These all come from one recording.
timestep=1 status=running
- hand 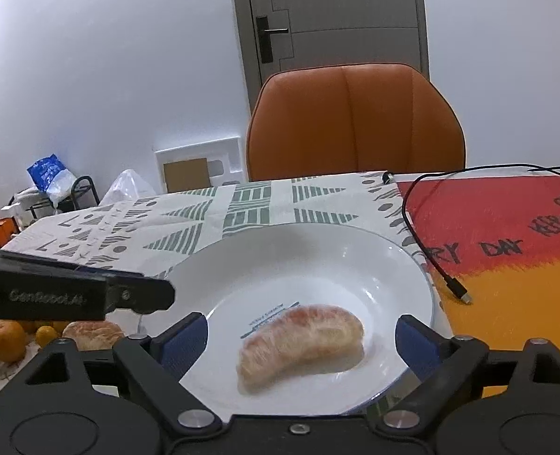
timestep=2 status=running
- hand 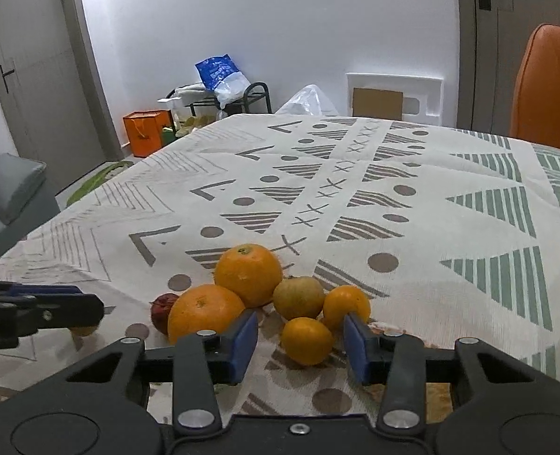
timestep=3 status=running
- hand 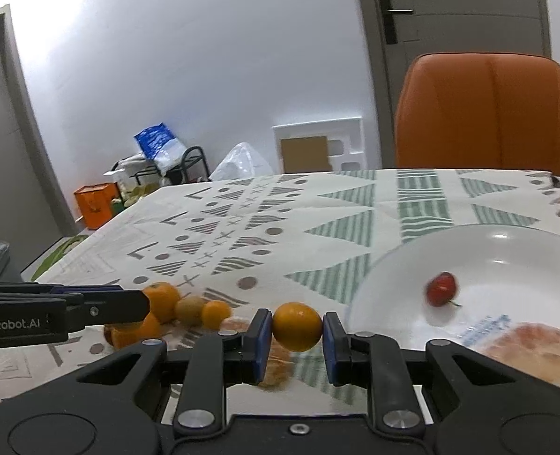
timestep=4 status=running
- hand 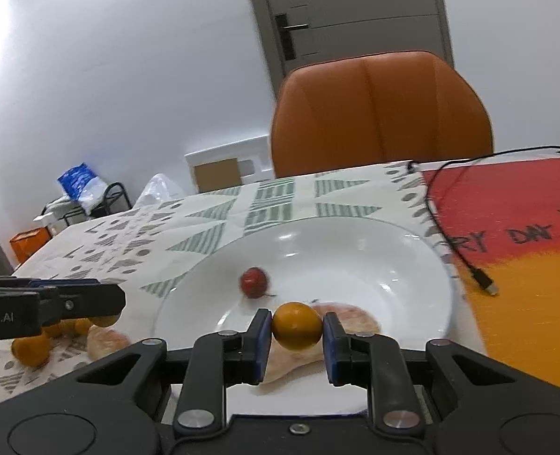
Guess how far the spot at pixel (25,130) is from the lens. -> approx. 1875 mm
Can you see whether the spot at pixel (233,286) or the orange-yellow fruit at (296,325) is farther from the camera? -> the spot at pixel (233,286)
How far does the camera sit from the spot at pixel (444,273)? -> approx. 210 mm
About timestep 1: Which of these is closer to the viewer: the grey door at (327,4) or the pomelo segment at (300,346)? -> the pomelo segment
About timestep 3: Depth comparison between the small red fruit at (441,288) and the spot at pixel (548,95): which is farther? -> the spot at pixel (548,95)
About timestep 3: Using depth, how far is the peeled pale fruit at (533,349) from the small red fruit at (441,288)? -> approx. 82 mm
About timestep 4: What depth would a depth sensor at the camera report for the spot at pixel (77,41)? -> approx. 1576 mm
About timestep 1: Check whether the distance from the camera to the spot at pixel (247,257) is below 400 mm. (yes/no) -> yes
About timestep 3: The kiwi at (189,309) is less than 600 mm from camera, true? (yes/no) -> yes
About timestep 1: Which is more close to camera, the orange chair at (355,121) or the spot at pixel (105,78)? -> the orange chair at (355,121)
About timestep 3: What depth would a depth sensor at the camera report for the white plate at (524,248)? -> approx. 235 mm
